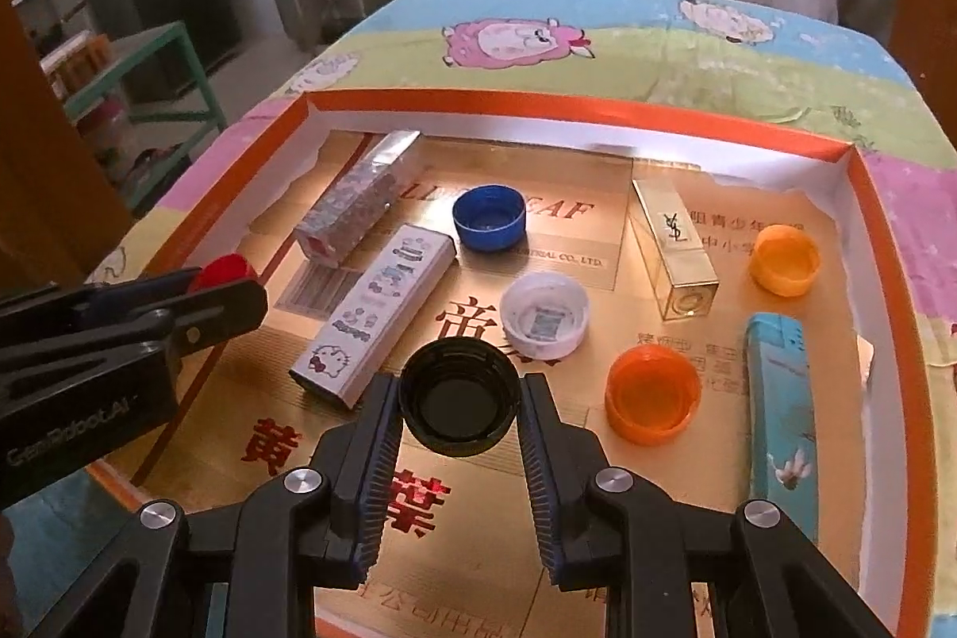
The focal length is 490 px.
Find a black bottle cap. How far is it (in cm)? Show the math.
Location: (456, 388)
Edges: (459, 337), (459, 456)
Size in pixels = 456 − 337 = 119 px
Actual size ≈ 3.0 cm
Distance = focal length × actual size ÷ size in pixels = 490 × 3.0 ÷ 119 = 12.4 cm
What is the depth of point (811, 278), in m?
0.151
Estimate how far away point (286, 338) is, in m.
0.186
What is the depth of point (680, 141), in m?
0.211
